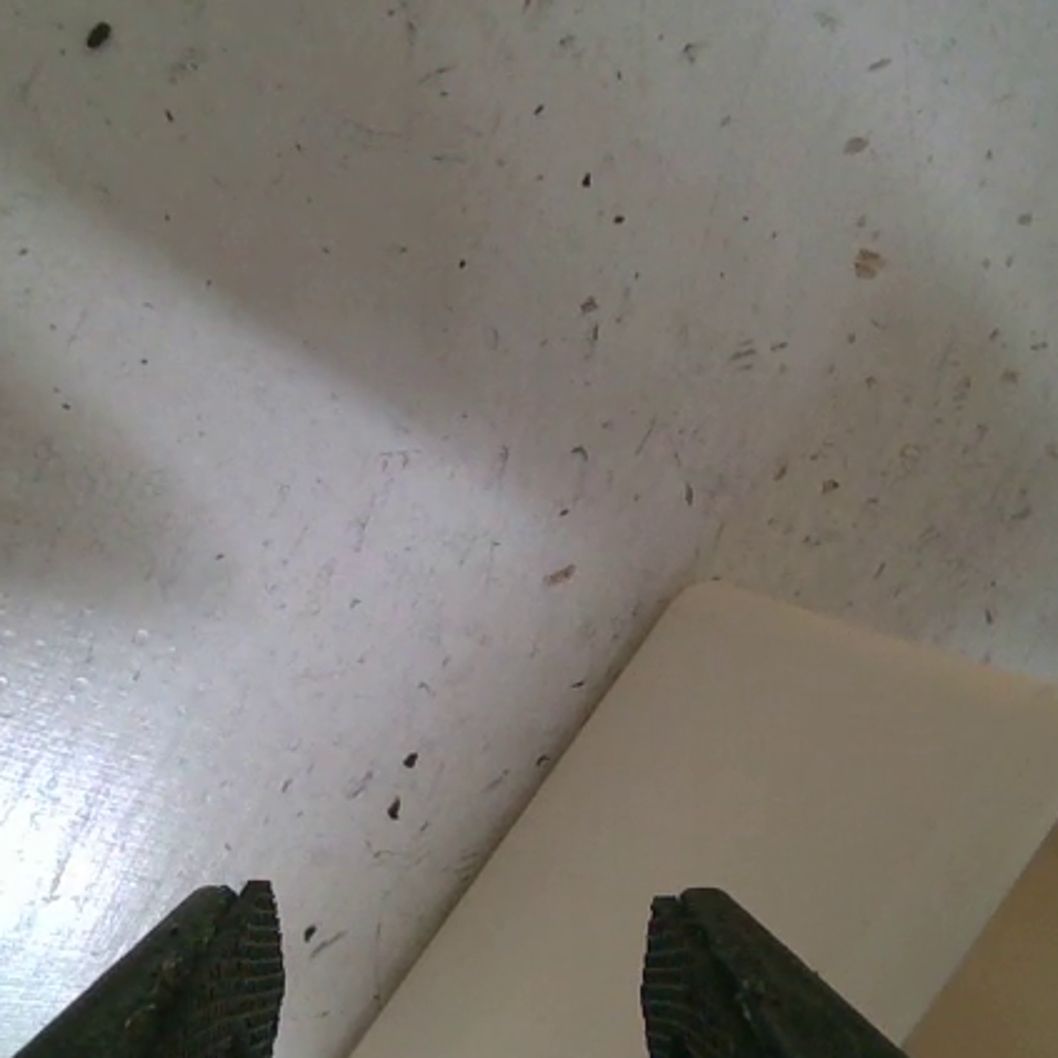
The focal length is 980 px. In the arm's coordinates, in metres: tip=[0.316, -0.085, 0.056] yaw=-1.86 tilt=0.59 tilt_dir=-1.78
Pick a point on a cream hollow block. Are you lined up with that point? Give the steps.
Cream hollow block: pixel (964, 834)
Where the gripper would land: (267, 724)
Error right in the picture ≈ 0.061 m
Error up in the picture ≈ -0.004 m
Picture right, in the arm's axes = (cos(yaw), sin(yaw)) = (cos(-1.86), sin(-1.86)) = (-0.285, -0.958)
Picture up, in the arm's axes = (-sin(yaw), cos(yaw)) = (0.958, -0.285)
Move = error right × picture right + error up × picture up = 0.061 × (-0.285, -0.958) + (-0.004) × (0.958, -0.285) = (-0.021, -0.057) m
Target = tip + move = (0.316, -0.085) + (-0.021, -0.057) = (0.295, -0.142) m
Length of the move = √((-0.021)² + (-0.057)²) = 0.061 m
Lined up (within 0.02 m)? 0.061 ≥ 0.02, so no
